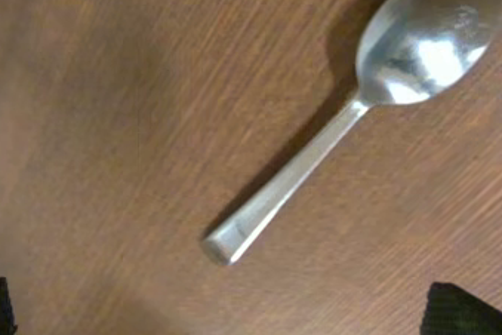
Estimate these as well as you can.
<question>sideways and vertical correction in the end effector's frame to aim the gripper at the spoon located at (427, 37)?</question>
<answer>Right by 8.2 cm, then up by 2.5 cm</answer>
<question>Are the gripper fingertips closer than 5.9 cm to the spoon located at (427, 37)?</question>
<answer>No</answer>
